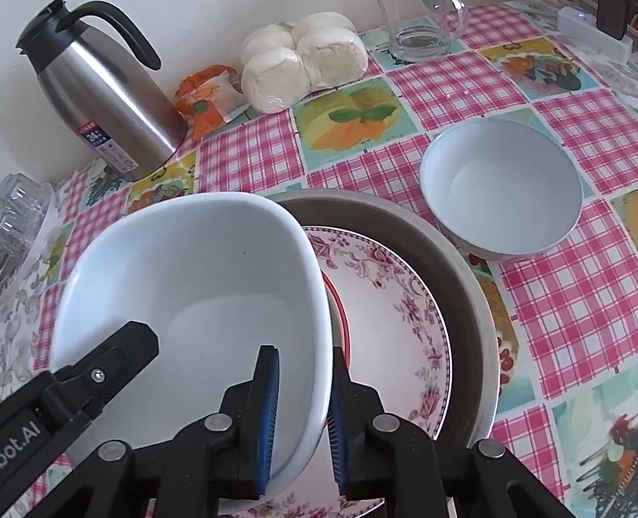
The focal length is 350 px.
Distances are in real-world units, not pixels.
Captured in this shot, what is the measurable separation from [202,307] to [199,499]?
0.389ft

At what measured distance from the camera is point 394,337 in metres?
0.194

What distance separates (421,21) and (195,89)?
309mm

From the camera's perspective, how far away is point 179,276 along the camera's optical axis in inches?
6.01

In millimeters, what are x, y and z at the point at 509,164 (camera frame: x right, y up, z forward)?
(142, 70, 223)

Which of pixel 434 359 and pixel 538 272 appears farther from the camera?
pixel 538 272

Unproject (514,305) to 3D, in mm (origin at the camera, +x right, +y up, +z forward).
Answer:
(135, -31, 211)

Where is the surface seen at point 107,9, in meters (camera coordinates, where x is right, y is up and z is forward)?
(-0.219, 0.270, 0.247)

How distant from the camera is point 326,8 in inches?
16.90

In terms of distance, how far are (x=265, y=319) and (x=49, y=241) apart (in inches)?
21.04

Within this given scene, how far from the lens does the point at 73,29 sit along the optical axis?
0.258 metres

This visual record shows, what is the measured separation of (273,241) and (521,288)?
0.183m

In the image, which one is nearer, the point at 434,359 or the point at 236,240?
the point at 236,240

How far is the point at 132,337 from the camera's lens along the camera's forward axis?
0.401ft

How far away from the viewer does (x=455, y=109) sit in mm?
303

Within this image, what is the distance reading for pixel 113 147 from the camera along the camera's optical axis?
0.373m

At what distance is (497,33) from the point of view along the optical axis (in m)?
0.346

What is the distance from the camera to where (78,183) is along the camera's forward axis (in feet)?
1.638

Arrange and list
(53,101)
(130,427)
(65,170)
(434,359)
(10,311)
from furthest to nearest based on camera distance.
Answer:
(65,170) → (10,311) → (53,101) → (434,359) → (130,427)

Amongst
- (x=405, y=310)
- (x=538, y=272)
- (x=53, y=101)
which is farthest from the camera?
(x=53, y=101)

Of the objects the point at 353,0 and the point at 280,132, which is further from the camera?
the point at 353,0

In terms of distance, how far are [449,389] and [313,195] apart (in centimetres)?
14.6

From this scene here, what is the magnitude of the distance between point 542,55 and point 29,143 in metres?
0.857
